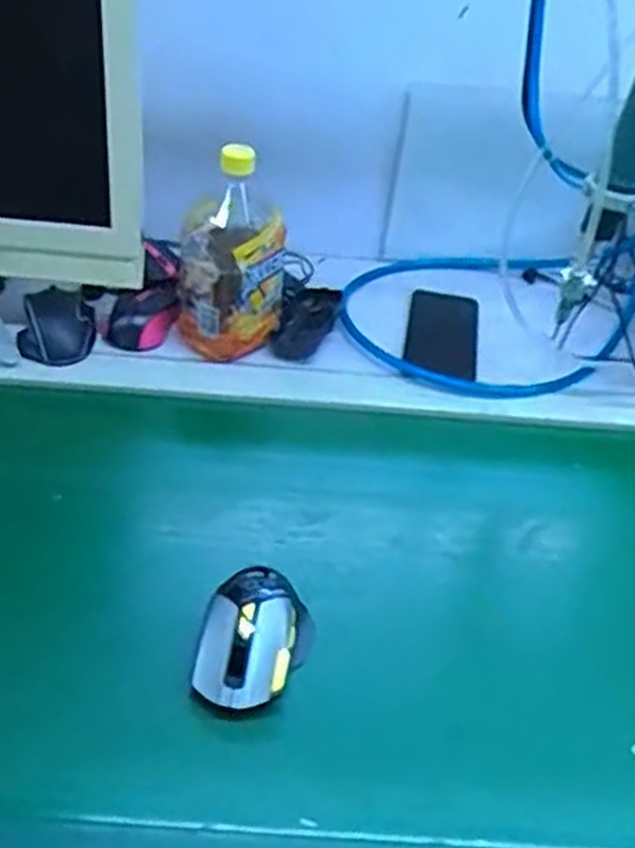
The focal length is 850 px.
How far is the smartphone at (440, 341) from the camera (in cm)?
87.1
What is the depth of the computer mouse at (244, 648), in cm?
56.5
